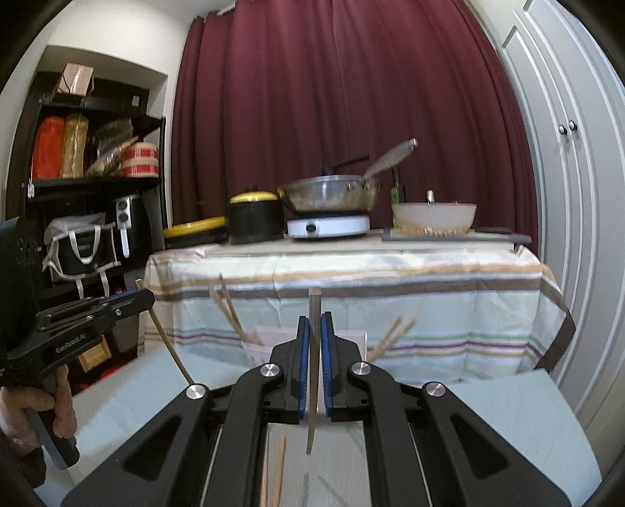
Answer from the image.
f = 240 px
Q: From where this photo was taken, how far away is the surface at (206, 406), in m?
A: 0.060
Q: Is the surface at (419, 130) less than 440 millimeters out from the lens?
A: No
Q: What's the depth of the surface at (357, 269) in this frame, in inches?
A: 19.7
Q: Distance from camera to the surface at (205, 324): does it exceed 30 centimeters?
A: Yes
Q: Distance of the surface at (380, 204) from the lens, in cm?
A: 93.7
